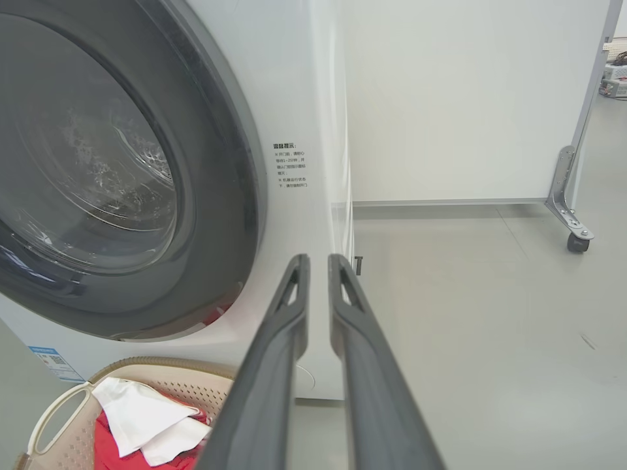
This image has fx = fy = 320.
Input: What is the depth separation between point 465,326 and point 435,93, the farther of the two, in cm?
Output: 12.1 cm
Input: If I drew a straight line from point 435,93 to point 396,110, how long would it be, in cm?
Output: 9.7 cm
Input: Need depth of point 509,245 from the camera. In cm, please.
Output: 85.4 cm
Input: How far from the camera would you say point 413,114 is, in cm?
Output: 81.0 cm
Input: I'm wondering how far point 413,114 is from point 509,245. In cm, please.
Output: 42.4 cm
